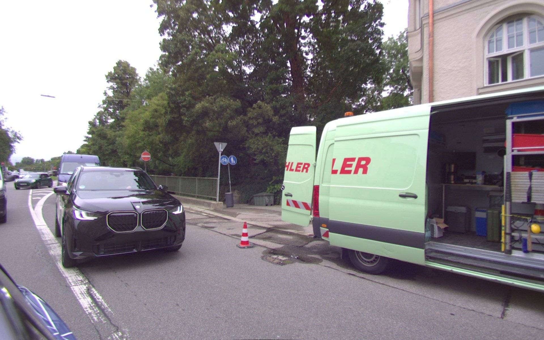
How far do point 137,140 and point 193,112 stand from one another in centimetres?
1209

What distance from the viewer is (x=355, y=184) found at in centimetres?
452

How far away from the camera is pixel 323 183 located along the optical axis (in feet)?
16.9

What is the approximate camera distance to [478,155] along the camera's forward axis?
4.94 meters

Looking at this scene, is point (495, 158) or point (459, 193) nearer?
point (495, 158)

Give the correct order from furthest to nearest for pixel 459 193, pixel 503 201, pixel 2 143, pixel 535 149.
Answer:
1. pixel 2 143
2. pixel 459 193
3. pixel 503 201
4. pixel 535 149

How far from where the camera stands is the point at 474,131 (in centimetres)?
495

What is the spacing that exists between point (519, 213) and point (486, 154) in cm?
112

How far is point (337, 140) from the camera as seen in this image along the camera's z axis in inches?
193

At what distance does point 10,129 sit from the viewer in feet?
188

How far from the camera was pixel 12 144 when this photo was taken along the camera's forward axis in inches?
2171

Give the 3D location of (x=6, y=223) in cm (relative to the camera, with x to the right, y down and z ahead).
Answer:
(-832, 167, 899)

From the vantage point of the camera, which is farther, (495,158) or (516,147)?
(495,158)

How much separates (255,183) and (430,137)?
1671 centimetres

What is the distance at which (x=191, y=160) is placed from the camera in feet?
75.1

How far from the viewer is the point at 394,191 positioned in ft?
13.3

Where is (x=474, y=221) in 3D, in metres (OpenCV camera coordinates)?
(3.60, 0.89, 4.91)

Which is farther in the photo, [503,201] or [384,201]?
[503,201]

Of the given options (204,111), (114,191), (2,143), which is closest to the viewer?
(114,191)

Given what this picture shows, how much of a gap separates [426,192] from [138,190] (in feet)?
18.8

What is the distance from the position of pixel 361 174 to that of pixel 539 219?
2.45m

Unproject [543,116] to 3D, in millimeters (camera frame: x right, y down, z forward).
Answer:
(3275, -609, 3362)

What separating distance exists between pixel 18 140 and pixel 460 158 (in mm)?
73644
